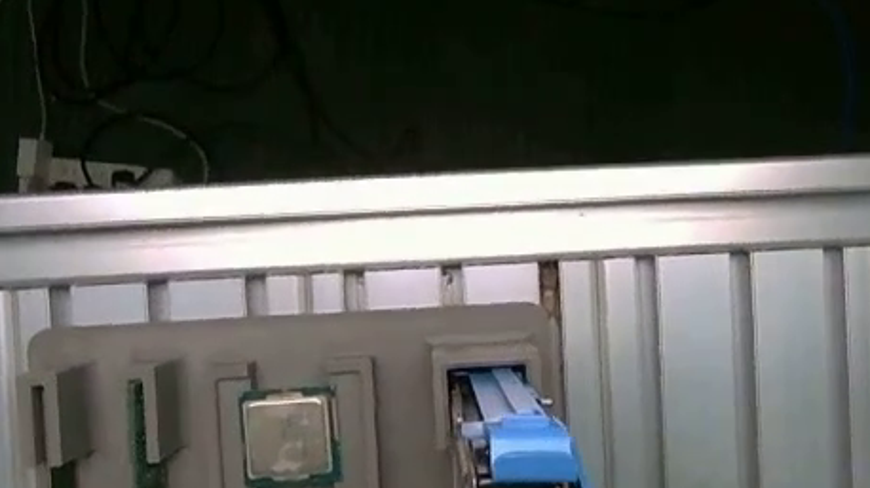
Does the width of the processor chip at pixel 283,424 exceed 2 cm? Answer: yep
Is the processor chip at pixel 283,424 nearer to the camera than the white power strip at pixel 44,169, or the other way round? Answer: processor chip
